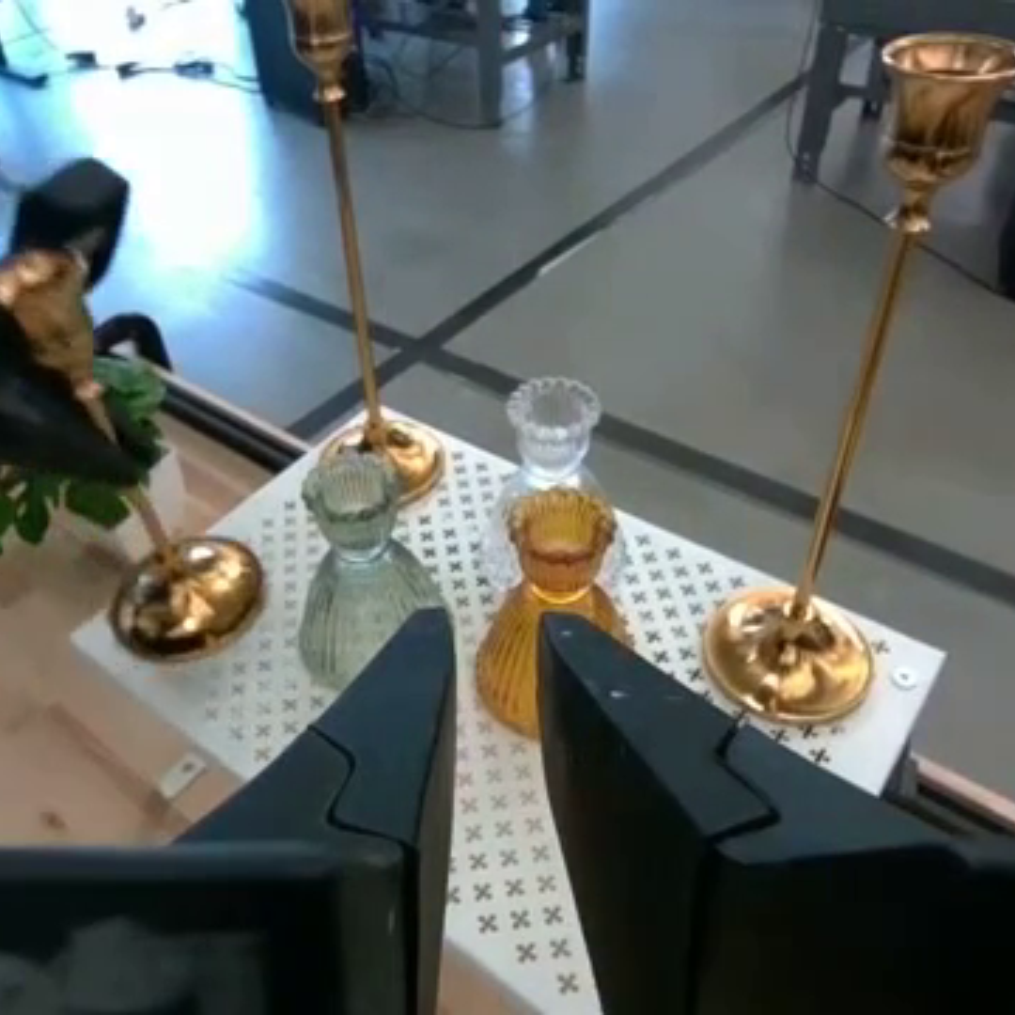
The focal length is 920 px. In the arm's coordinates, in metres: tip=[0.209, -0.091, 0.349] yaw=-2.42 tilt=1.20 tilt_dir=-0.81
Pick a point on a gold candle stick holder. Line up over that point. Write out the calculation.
Gold candle stick holder: at (190, 599)
Where the gripper would land: below the picture
Offset right in the picture ~ -0.141 m
Offset up in the picture ~ 0.207 m
Picture right, in the arm's axes = (cos(yaw), sin(yaw)) = (cos(-2.42), sin(-2.42)) = (-0.751, -0.661)
Picture up, in the arm's axes = (-sin(yaw), cos(yaw)) = (0.661, -0.751)
Move = offset right * picture right + offset up * picture up = -0.141 * (-0.751, -0.661) + 0.207 * (0.661, -0.751) = (0.243, -0.062) m
Target = tip + move = (0.209, -0.091) + (0.243, -0.062) = (0.452, -0.153) m
Distance to move = sqrt(0.243**2 + (-0.062)**2) = 0.251 m
Already lined up (within 0.02 m)? 0.251 >= 0.02, so no
